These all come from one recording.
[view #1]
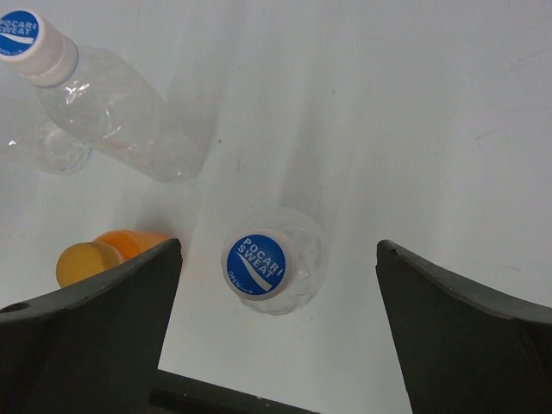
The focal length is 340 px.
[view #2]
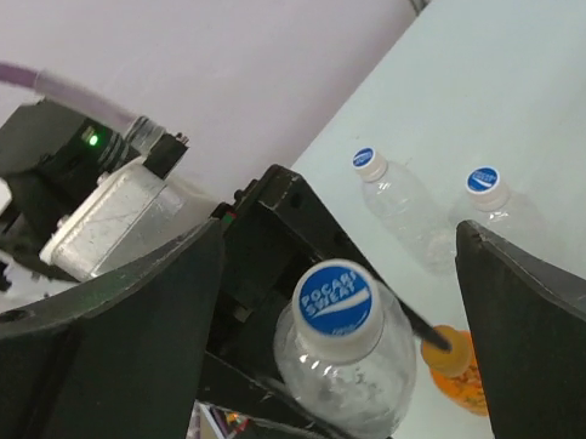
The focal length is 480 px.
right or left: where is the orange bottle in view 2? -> Right.
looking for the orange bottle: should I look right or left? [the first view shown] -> Left.
